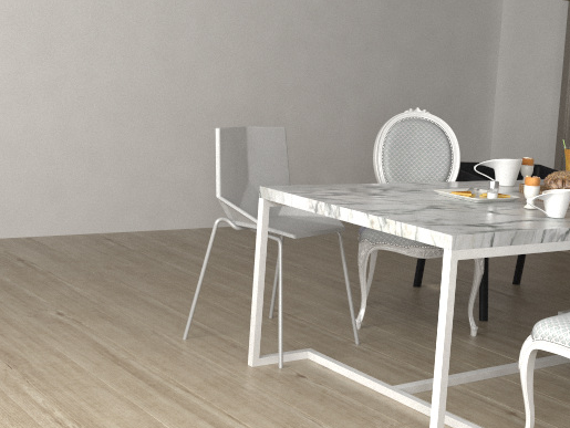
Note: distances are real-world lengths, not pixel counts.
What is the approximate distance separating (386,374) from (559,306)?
1.38 metres

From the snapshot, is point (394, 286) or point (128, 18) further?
point (128, 18)

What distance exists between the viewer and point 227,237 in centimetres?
542

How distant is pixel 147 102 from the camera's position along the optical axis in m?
5.32

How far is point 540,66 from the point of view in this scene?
21.3 feet

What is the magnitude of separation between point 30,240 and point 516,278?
7.86 ft

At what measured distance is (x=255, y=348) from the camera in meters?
3.20

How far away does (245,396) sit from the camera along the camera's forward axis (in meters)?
2.93

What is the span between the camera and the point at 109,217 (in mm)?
5309

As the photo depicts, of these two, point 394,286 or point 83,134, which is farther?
point 83,134

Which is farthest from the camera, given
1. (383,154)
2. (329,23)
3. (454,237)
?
(329,23)

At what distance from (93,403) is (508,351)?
5.03 feet

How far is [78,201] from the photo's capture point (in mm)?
5190

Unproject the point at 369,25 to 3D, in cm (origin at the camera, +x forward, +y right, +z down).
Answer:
(610, 53, -118)

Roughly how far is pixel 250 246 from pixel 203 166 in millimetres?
642

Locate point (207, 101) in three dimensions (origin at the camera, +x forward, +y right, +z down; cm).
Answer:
(553, -44, -64)

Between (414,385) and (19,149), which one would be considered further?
(19,149)

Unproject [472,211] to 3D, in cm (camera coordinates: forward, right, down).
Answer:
(287, 55, -1)

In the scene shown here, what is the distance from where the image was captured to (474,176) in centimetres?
402

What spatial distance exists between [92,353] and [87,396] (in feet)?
1.32

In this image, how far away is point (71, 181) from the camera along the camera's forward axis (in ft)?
16.9

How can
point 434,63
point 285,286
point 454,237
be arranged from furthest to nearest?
point 434,63 > point 285,286 > point 454,237

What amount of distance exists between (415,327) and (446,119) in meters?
3.07
